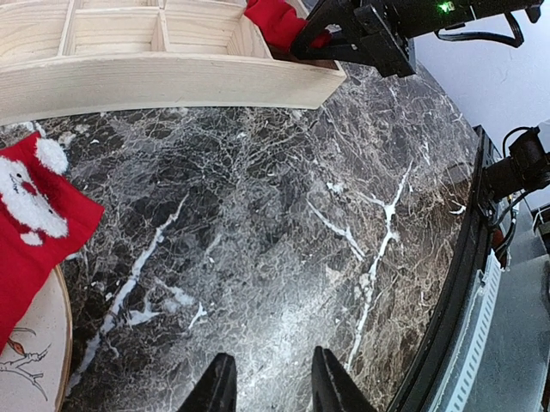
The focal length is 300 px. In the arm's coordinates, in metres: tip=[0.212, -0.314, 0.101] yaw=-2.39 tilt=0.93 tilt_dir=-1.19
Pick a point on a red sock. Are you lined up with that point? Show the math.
Red sock: at (48, 219)
Going straight down, the gripper lands at: (207, 347)
Error right in the image ≈ -0.100 m
Error up in the image ≈ 0.058 m
Image right, in the arm's axes = (cos(yaw), sin(yaw)) = (cos(-2.39), sin(-2.39)) = (-0.731, -0.683)
Image up, in the arm's axes = (-sin(yaw), cos(yaw)) = (0.683, -0.731)
Move = error right × image right + error up × image up = -0.100 × (-0.731, -0.683) + 0.058 × (0.683, -0.731) = (0.113, 0.026) m
Target = tip + move = (0.212, -0.314) + (0.113, 0.026) = (0.325, -0.288) m
Distance to move = √(0.113² + 0.026²) = 0.116 m
Lined up (within 0.02 m)? 0.116 ≥ 0.02, so no
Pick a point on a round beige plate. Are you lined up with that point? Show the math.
Round beige plate: at (35, 358)
Going straight down, the gripper lands at: (207, 347)
Error right in the image ≈ -0.101 m
Error up in the image ≈ -0.018 m
Image right, in the arm's axes = (cos(yaw), sin(yaw)) = (cos(-2.39), sin(-2.39)) = (-0.731, -0.683)
Image up, in the arm's axes = (-sin(yaw), cos(yaw)) = (0.683, -0.731)
Move = error right × image right + error up × image up = -0.101 × (-0.731, -0.683) + (-0.018) × (0.683, -0.731) = (0.062, 0.082) m
Target = tip + move = (0.212, -0.314) + (0.062, 0.082) = (0.274, -0.232) m
Distance to move = √(0.062² + 0.082²) = 0.103 m
Lined up (within 0.02 m)? 0.103 ≥ 0.02, so no
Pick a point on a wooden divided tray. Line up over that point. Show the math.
Wooden divided tray: at (212, 60)
Going straight down, the gripper lands at: (207, 347)
Error right in the image ≈ -0.025 m
Error up in the image ≈ 0.175 m
Image right, in the arm's axes = (cos(yaw), sin(yaw)) = (cos(-2.39), sin(-2.39)) = (-0.731, -0.683)
Image up, in the arm's axes = (-sin(yaw), cos(yaw)) = (0.683, -0.731)
Move = error right × image right + error up × image up = -0.025 × (-0.731, -0.683) + 0.175 × (0.683, -0.731) = (0.138, -0.111) m
Target = tip + move = (0.212, -0.314) + (0.138, -0.111) = (0.350, -0.425) m
Distance to move = √(0.138² + (-0.111)²) = 0.177 m
Lined up before moving (within 0.02 m)? 0.177 ≥ 0.02, so no
